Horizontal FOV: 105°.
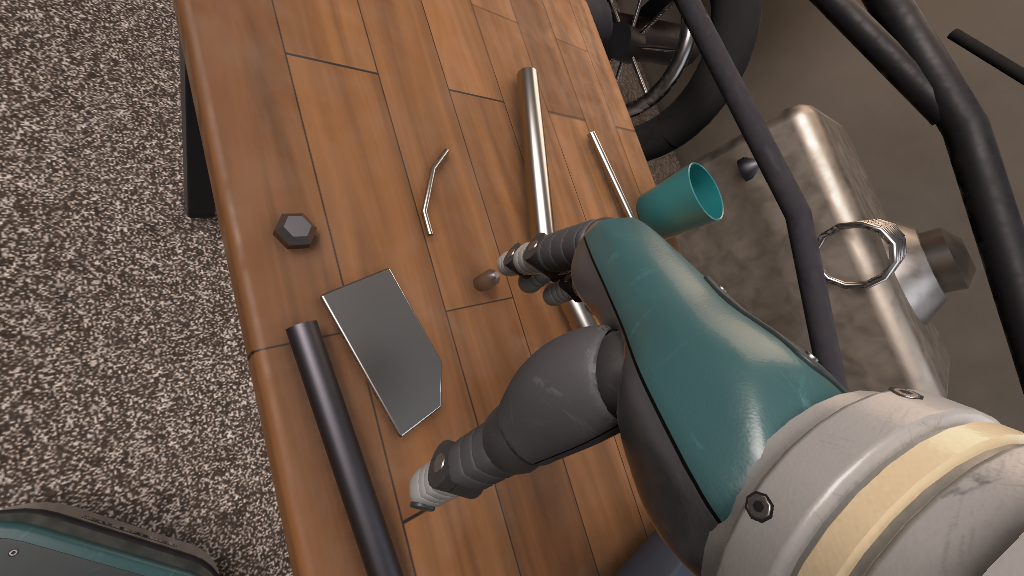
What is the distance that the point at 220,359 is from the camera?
848mm

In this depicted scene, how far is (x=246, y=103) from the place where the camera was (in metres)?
0.297

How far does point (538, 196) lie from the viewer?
0.436 metres

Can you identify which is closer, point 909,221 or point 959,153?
point 959,153

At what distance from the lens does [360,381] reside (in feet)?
0.945

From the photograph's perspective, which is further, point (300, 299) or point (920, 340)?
point (920, 340)

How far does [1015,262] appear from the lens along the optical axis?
3.477ft

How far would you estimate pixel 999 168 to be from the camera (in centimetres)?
106.7

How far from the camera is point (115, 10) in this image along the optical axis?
3.021ft

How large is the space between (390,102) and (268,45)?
0.334 feet

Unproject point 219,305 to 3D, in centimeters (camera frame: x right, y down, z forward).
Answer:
(-64.6, 3.9, 87.5)

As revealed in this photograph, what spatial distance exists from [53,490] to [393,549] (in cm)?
81.8

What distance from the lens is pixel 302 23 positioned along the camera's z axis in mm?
347

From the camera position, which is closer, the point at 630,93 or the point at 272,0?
the point at 272,0

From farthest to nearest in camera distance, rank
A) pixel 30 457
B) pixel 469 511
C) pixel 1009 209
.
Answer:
pixel 1009 209 → pixel 30 457 → pixel 469 511

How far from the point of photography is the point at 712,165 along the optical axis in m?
1.394

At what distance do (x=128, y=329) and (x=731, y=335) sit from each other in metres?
1.058

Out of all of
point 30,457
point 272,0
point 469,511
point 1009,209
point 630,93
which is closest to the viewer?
point 469,511

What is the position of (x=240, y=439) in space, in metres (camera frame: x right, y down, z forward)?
(-0.568, 0.317, 0.829)

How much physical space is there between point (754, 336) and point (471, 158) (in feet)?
1.265

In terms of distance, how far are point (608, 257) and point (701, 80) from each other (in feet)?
5.003

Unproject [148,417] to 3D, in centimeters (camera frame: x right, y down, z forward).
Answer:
(-69.3, 24.7, 75.5)

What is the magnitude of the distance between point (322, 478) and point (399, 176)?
0.249 meters
